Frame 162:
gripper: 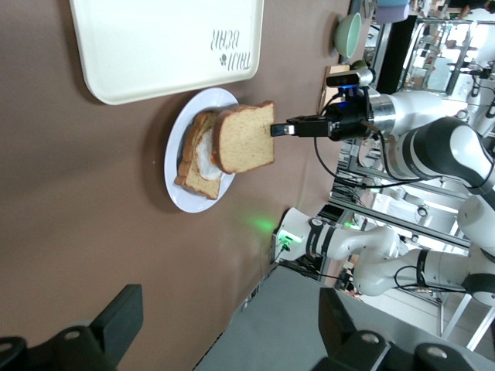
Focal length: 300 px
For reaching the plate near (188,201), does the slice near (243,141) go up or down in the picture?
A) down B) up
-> A
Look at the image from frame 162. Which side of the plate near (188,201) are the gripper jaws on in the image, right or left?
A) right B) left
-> A
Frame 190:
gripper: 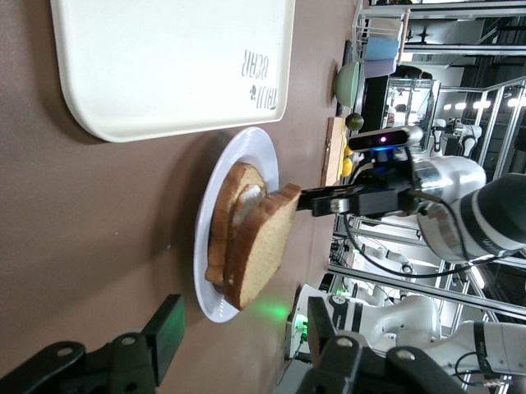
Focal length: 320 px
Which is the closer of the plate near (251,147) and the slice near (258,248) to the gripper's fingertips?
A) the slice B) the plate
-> A
